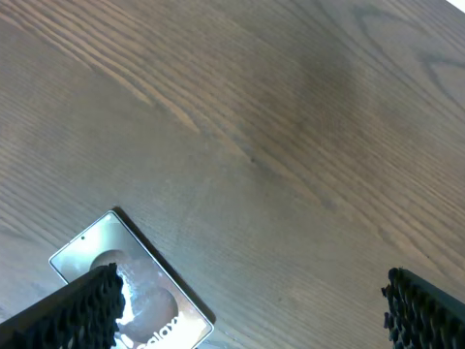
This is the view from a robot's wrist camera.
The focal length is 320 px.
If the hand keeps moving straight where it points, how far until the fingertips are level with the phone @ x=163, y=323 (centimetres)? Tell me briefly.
14.9 centimetres ahead.

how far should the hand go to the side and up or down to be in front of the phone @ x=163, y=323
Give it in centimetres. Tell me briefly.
That's 9.9 centimetres left and 20.5 centimetres down.

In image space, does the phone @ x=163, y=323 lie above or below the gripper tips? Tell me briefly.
In the shot, the phone @ x=163, y=323 is below the gripper tips.

